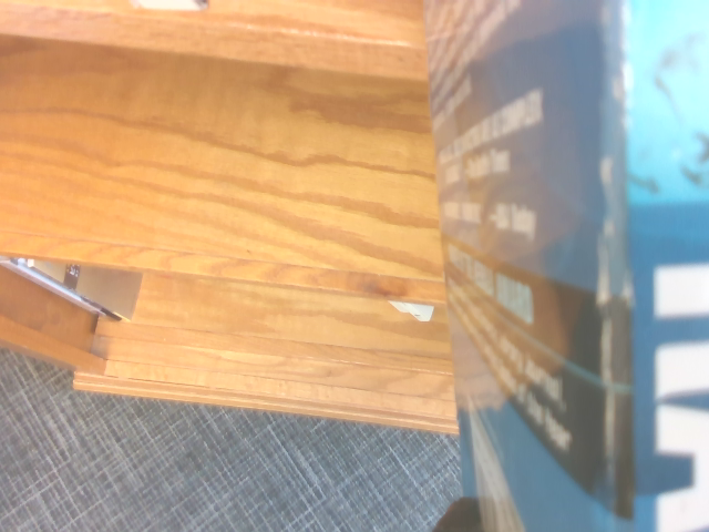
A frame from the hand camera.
Question: distance from camera to pixel 80,371?
Answer: 34.1 inches

Question: At which pixel can you see any shelf boards, and how far away, in inches? If something is missing from the image, reply missing.
Answer: 221,190, 21.8 inches

Question: How far is pixel 21,447 from pixel 276,171?
Answer: 25.8 inches

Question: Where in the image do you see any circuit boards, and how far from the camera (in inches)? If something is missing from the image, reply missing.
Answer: missing

